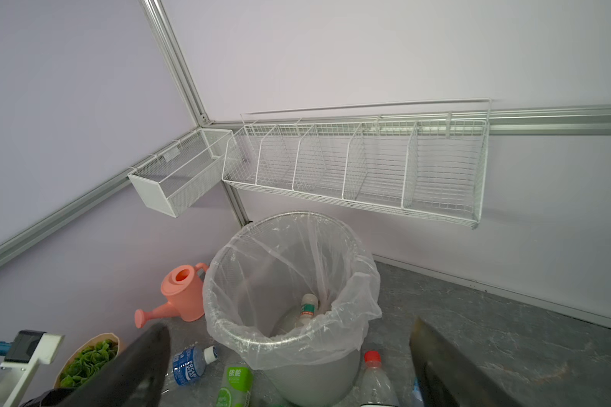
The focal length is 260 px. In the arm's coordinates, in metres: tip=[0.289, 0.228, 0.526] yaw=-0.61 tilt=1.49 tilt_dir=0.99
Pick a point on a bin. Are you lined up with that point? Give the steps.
Bin: at (276, 343)
Going straight down, the gripper lands: below the picture
Gap right in the picture ~ -0.076 m
Gap up in the picture ~ 0.137 m
Picture right, in the arm's axes = (cos(yaw), sin(yaw)) = (cos(-0.61), sin(-0.61)) = (0.820, -0.573)
Picture up, in the arm's axes = (-sin(yaw), cos(yaw)) = (0.573, 0.820)
Move = gap right * picture right + gap up * picture up = -0.076 * (0.820, -0.573) + 0.137 * (0.573, 0.820) = (0.016, 0.156) m
Goal = tip + move = (0.289, 0.228) + (0.016, 0.156) = (0.305, 0.384) m
Length of the move = sqrt(0.016**2 + 0.156**2) = 0.157 m
Lined up (within 0.02 m)? 0.157 >= 0.02, so no
